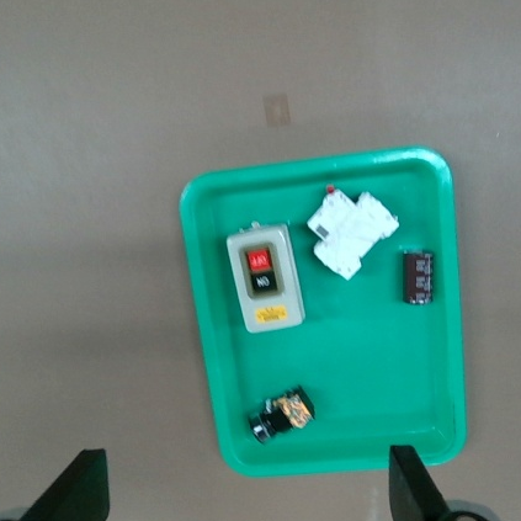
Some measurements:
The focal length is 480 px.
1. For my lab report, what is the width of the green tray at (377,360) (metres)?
about 0.261 metres
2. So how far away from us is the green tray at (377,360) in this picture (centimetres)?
about 51.1 centimetres
